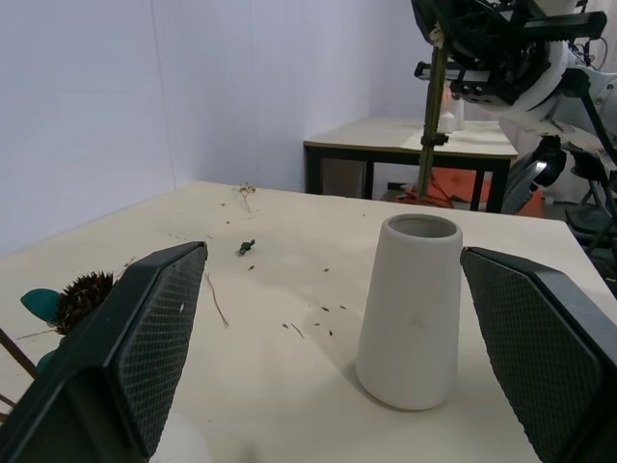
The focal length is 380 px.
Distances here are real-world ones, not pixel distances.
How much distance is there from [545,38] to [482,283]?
0.762ft

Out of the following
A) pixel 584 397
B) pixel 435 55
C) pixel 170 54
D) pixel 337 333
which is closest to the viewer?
pixel 584 397

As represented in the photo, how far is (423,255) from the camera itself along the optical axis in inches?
9.49

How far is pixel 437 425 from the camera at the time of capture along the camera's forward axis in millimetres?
265

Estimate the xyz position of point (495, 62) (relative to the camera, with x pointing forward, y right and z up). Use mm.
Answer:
(254, 126, 116)

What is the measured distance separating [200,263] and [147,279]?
2.5 cm

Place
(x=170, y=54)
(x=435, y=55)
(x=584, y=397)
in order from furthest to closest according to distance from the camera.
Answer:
(x=170, y=54) > (x=435, y=55) > (x=584, y=397)

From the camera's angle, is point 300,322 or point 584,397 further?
point 300,322

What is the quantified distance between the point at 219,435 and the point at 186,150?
2.248ft

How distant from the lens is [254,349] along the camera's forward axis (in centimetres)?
34.4

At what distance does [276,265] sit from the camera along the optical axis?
19.73 inches

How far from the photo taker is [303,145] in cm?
124.6

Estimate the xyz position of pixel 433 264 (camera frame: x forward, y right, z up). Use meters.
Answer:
(0.243, 0.080, -0.020)

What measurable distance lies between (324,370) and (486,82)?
0.840 feet

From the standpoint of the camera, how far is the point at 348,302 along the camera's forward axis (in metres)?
0.417

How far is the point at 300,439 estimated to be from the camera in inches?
10.13

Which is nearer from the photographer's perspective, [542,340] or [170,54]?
[542,340]

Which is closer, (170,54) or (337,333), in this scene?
(337,333)

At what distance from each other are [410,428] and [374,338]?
66mm

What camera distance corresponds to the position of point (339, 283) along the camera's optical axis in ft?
1.507

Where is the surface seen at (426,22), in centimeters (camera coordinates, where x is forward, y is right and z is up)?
(23.7, 7.4, 13.3)

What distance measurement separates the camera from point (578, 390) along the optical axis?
0.201 feet

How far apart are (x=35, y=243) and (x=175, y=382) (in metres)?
0.628
